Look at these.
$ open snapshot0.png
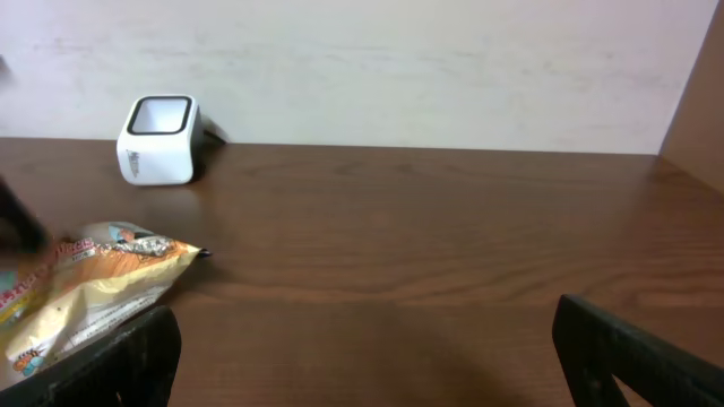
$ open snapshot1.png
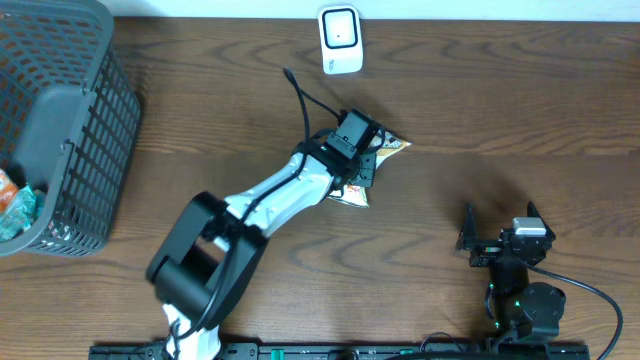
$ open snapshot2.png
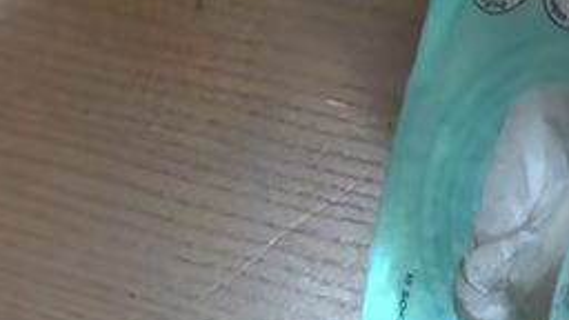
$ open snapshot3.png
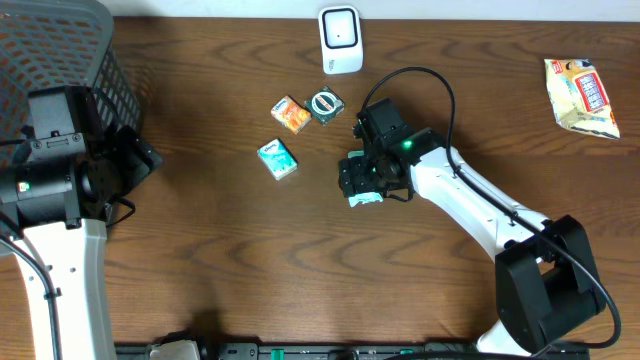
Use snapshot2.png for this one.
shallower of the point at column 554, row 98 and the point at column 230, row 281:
point at column 554, row 98
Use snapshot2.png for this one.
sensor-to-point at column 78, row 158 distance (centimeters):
18.4
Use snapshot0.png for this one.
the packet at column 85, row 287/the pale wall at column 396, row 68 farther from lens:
pale wall
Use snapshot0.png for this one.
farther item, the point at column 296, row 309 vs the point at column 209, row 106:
point at column 209, row 106
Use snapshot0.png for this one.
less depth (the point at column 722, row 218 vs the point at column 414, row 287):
point at column 414, row 287
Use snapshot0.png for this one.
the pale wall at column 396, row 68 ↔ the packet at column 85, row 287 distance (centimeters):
45.3
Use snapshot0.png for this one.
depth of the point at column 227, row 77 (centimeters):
54.3
